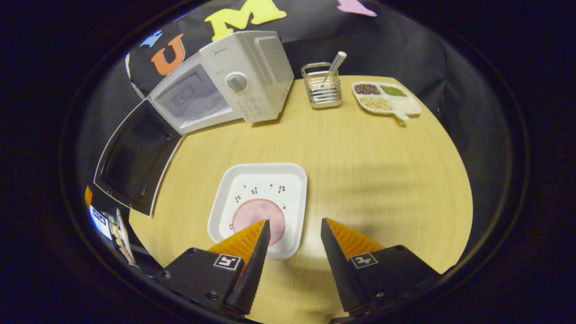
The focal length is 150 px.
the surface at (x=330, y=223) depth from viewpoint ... 12.8 centimeters
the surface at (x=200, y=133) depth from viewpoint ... 39.2 centimeters
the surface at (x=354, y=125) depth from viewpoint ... 24.0 centimeters
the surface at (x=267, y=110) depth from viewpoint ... 27.4 centimeters
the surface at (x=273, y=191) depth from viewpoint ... 20.5 centimeters
